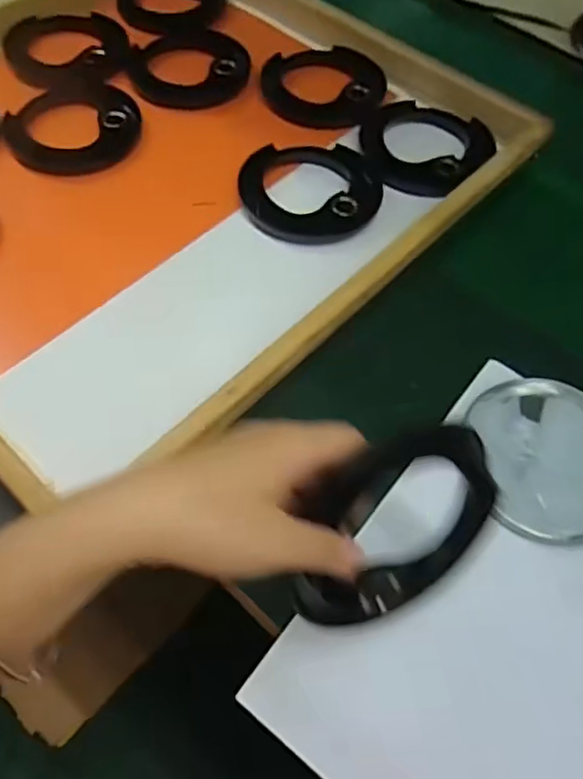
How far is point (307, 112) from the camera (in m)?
0.637
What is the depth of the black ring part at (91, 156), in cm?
60.4
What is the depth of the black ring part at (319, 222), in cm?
56.6
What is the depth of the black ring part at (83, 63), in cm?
65.7
